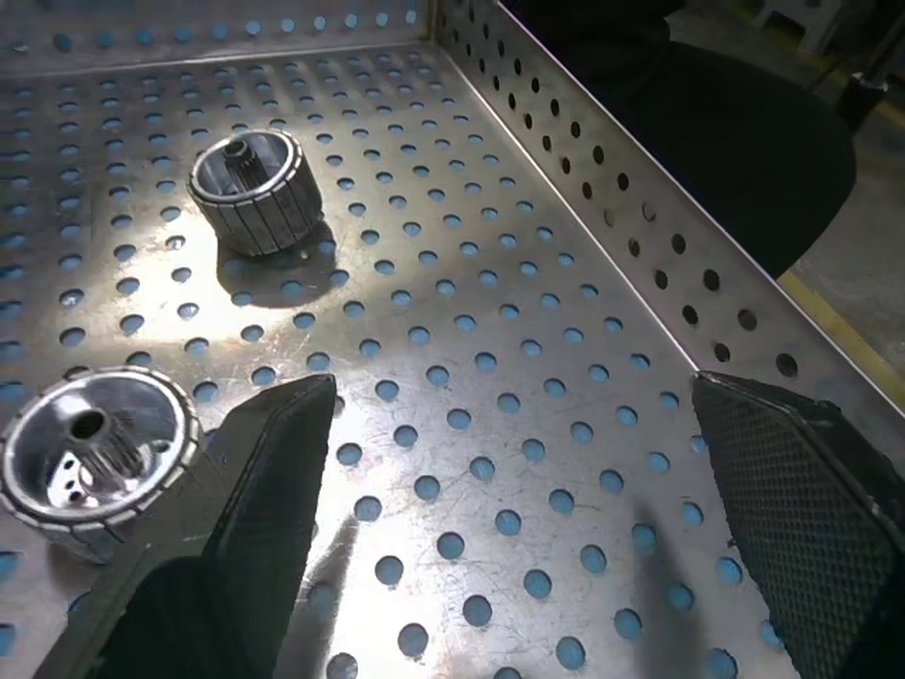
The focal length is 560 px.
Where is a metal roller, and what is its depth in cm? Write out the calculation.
Location: (252, 187)
Opposite edges: (229, 138), (283, 247)
Span in pixels = √((283 − 229)² + (247 − 138)²) = 122 px
Real span ≈ 4.1 cm
Depth = focal length × real span ÷ span in pixels = 560 × 4.1 ÷ 122 = 18.8 cm
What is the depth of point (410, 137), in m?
0.251
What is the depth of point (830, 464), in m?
0.069
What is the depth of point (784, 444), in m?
0.076
